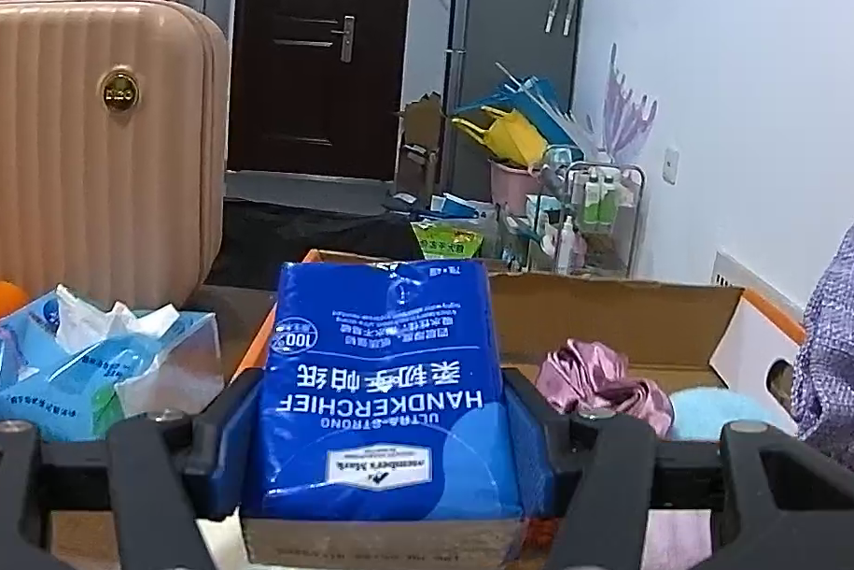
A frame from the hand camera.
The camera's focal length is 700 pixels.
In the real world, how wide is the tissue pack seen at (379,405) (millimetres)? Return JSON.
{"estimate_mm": 47}

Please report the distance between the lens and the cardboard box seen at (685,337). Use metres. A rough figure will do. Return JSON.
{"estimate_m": 0.49}

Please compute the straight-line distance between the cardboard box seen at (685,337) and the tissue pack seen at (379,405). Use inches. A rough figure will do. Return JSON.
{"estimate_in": 17}

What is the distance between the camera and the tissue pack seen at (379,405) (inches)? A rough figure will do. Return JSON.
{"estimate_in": 5}

